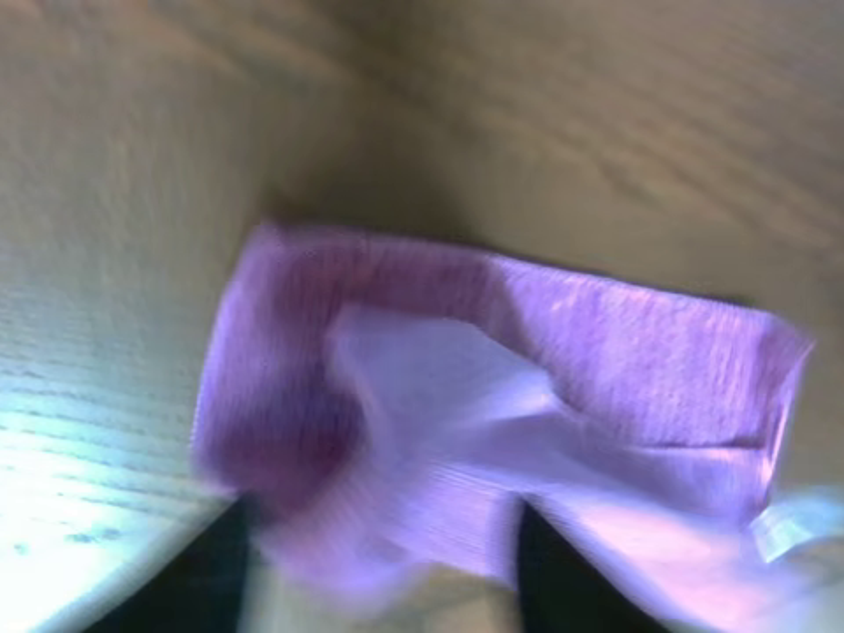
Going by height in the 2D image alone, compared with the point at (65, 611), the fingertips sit higher.
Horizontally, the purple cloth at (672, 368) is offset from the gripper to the right.
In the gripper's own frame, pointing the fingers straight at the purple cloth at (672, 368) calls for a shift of 15.1 cm right and 7.8 cm down.
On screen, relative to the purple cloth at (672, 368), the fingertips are lower.
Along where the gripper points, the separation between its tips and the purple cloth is 17.9 cm.
